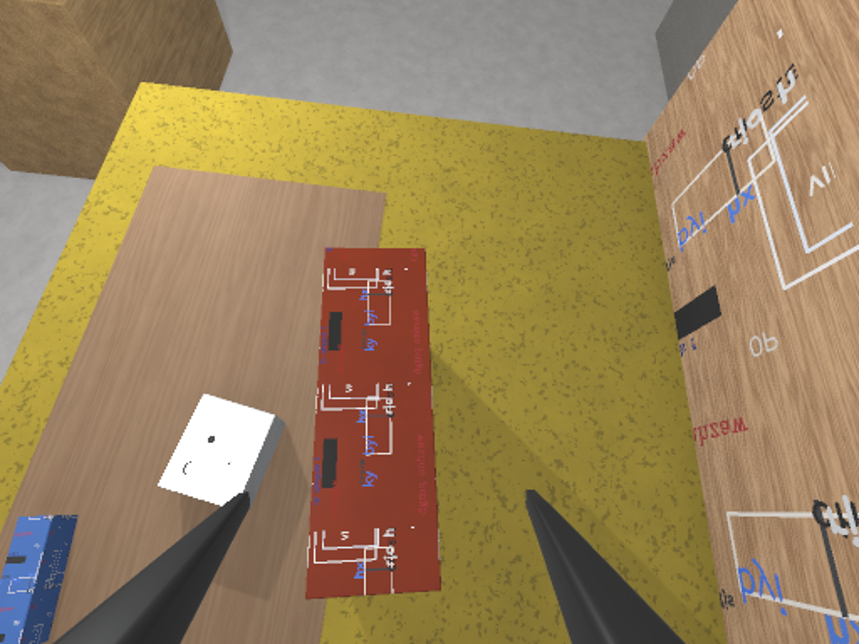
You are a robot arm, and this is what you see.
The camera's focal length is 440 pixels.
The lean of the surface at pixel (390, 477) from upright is 90 deg.
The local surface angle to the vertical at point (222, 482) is 90 deg.
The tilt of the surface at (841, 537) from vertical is 0 deg.
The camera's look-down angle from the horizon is 67 deg.
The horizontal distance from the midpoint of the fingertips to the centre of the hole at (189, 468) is 19 cm.
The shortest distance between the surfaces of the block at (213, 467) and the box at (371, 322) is 6 cm.
